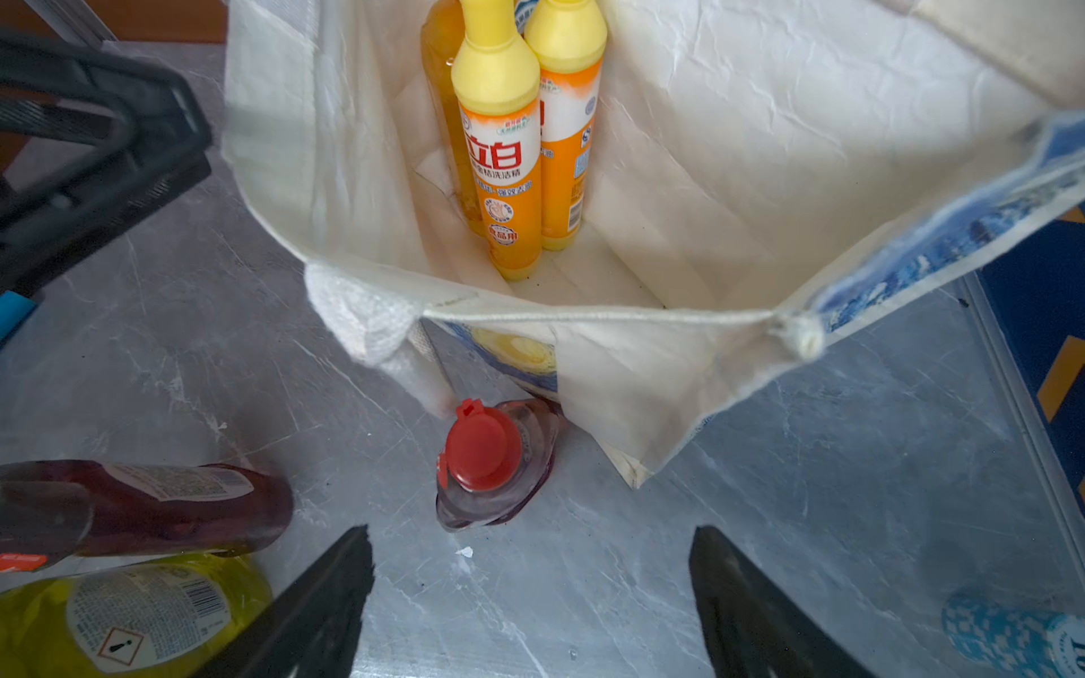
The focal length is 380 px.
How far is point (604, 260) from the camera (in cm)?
40.2
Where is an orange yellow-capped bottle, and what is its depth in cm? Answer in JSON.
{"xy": [495, 69], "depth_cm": 21.3}
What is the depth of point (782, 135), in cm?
17.9
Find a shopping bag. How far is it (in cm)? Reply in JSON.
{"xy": [823, 161], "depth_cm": 16.9}
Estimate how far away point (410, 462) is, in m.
0.336
